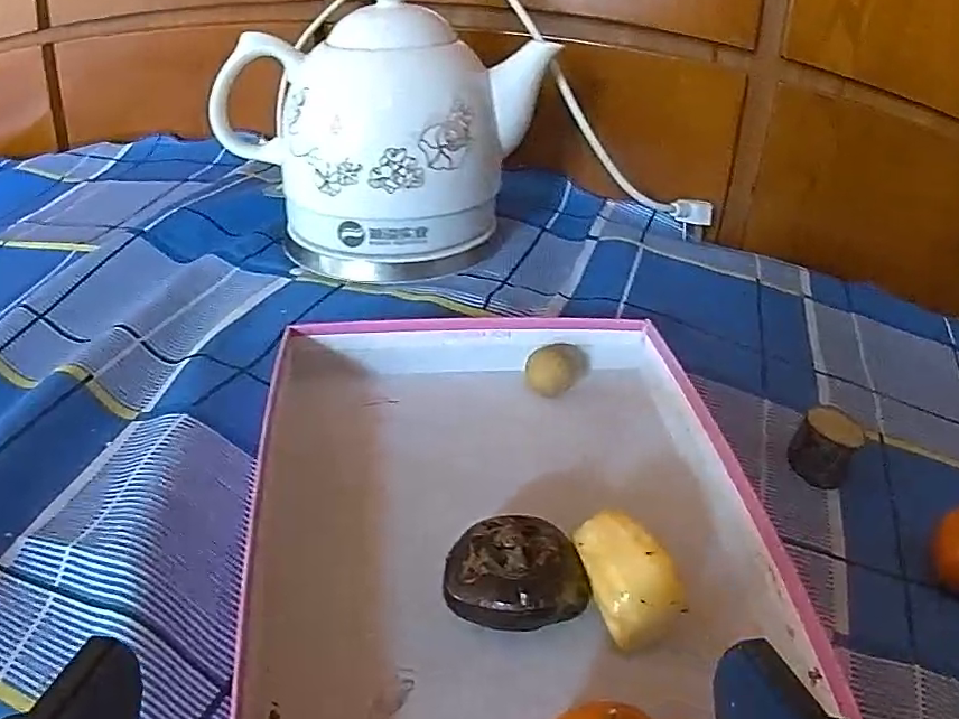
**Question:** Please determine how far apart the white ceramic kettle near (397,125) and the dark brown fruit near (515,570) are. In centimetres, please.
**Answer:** around 27.6 centimeters

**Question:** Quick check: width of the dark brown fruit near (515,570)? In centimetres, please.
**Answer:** around 4.8 centimeters

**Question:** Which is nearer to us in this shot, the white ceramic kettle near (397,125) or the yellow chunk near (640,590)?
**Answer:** the yellow chunk

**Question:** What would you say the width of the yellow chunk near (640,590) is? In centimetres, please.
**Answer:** around 2.9 centimeters

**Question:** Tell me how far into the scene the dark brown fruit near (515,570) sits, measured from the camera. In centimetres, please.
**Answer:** around 22.1 centimeters

